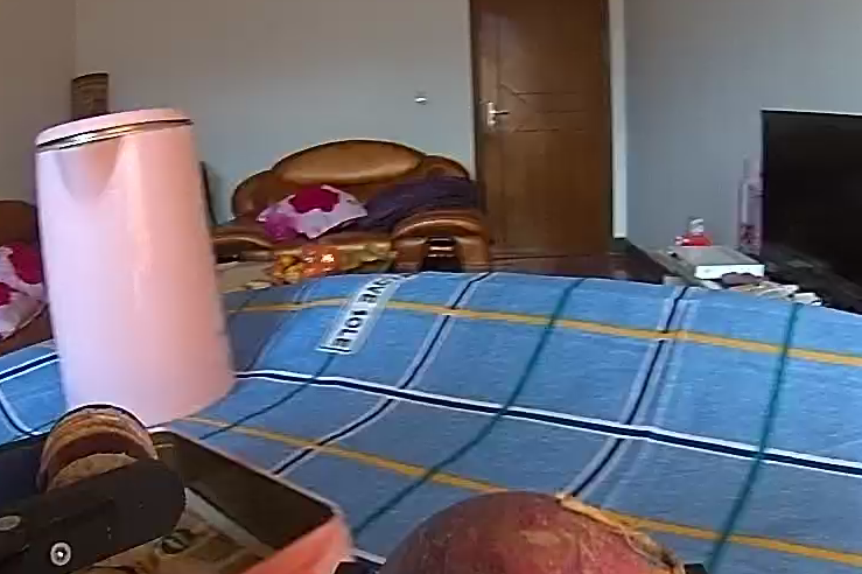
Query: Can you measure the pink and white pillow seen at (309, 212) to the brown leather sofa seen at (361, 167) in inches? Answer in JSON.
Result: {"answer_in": 20}
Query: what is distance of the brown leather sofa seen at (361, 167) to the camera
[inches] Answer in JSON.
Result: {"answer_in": 148}
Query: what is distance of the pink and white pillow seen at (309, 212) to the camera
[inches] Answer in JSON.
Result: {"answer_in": 135}
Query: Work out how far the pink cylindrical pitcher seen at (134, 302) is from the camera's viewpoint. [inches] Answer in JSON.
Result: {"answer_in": 17}
